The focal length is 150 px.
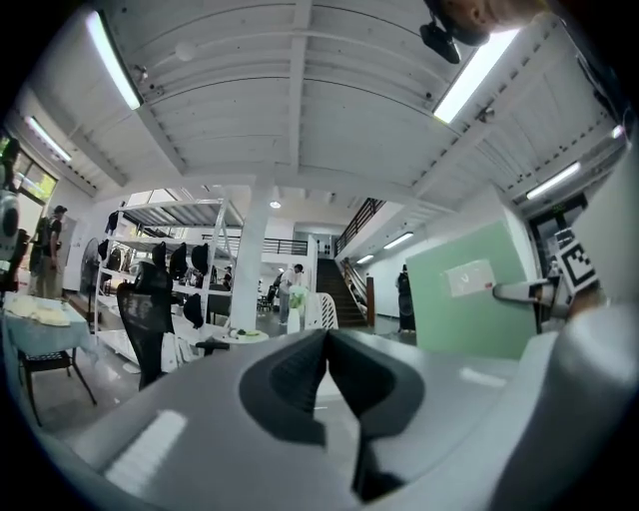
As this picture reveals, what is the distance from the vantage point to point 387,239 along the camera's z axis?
442.1 centimetres

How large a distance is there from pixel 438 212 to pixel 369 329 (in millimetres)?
3119

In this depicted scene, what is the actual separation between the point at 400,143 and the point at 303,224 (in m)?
6.074

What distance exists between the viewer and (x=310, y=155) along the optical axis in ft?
6.115

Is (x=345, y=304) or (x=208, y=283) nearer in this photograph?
(x=208, y=283)

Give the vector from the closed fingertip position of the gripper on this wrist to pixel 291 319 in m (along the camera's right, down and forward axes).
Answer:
(-0.199, 0.336, 0.741)

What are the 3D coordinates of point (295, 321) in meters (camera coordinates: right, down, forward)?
(-0.166, 0.399, 0.845)

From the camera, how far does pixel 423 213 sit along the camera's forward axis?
300.2 centimetres

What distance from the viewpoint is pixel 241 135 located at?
146.8 centimetres

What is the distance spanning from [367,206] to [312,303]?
4348 millimetres

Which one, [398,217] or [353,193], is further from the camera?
[398,217]

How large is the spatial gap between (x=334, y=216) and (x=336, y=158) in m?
5.755

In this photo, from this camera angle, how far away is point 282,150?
1.769 m

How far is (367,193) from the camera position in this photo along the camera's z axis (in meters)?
2.223

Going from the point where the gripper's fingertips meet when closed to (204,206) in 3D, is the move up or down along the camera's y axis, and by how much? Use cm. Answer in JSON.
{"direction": "up", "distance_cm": 55.8}

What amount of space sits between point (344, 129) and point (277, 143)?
2.871 feet

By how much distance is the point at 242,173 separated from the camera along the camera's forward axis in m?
1.866

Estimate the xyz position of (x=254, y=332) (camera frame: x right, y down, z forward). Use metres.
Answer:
(-0.640, 0.727, 1.241)

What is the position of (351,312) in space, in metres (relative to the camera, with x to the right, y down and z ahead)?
(0.796, 1.594, 3.944)

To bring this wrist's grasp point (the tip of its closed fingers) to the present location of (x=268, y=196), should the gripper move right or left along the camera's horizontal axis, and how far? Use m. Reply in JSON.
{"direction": "left", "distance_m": 0.741}

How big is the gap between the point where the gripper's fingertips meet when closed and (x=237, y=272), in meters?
1.720

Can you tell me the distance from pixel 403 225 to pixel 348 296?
99.63 inches

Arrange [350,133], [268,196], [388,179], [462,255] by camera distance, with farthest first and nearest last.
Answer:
[388,179] > [268,196] > [350,133] > [462,255]

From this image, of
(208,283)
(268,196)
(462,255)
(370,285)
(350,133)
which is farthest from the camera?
(370,285)

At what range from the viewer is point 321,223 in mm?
7328

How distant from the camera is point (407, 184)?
227.0 centimetres

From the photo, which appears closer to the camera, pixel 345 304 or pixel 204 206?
pixel 204 206
